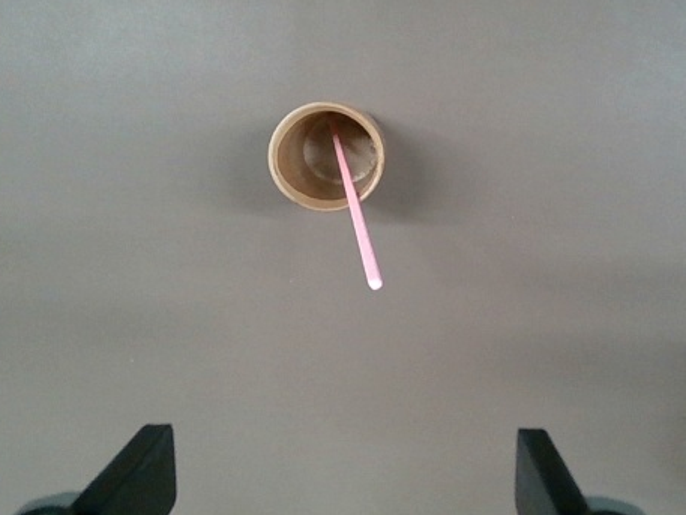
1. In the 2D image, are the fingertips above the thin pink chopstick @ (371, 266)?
no
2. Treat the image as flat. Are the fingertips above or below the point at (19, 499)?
above
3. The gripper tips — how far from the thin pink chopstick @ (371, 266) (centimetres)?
19.6
